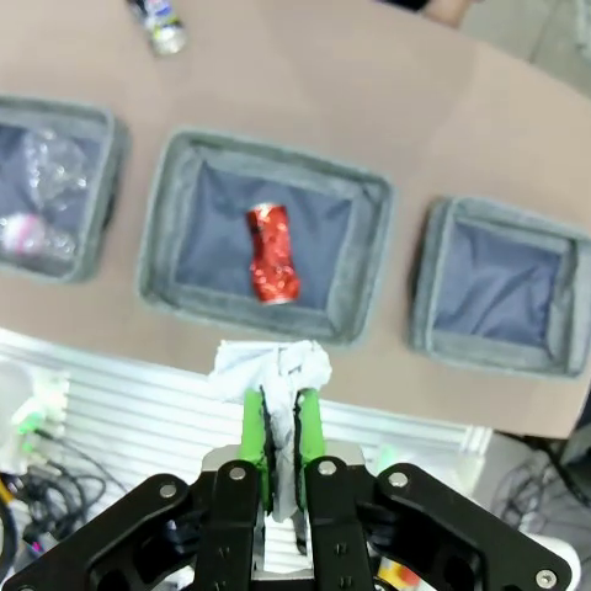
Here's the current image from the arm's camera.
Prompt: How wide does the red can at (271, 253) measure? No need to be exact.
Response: About 5 cm, judging by the image.

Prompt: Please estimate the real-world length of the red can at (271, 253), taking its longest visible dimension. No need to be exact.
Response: 12 cm end to end.

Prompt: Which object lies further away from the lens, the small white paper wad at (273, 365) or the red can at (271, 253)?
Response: The red can is farther.

